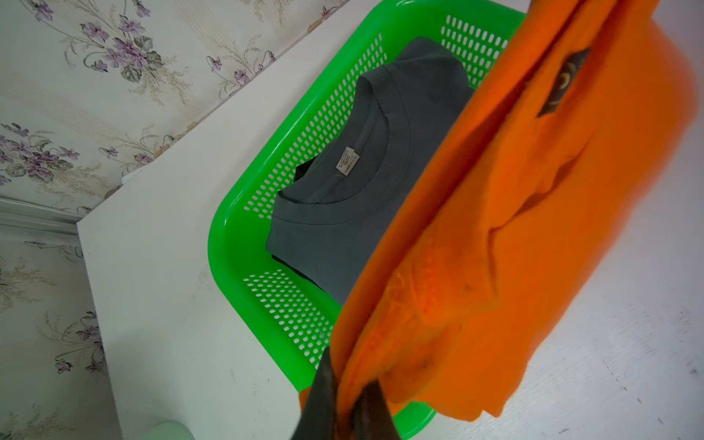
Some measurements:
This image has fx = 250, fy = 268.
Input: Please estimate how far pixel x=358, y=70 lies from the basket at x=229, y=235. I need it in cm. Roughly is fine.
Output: 22 cm
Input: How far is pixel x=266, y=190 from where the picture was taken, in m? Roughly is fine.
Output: 0.28 m
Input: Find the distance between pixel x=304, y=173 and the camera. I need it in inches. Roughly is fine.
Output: 11 in
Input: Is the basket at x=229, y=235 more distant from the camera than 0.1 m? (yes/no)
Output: Yes
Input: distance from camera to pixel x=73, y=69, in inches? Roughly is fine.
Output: 13 in
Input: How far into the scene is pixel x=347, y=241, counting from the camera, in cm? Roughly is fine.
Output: 28 cm
